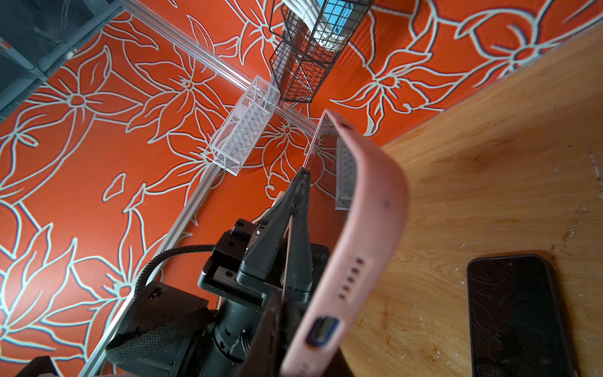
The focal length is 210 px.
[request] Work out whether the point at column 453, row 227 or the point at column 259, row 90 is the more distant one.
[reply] The more distant is the point at column 259, row 90.
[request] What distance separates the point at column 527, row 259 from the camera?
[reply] 8.7 inches.
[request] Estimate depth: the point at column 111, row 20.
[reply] 26.9 inches, roughly.
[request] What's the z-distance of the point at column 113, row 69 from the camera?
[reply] Somewhere near 25.9 inches.
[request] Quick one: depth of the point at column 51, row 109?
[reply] Maybe 23.3 inches.
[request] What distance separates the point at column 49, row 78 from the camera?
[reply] Depth: 23.8 inches.
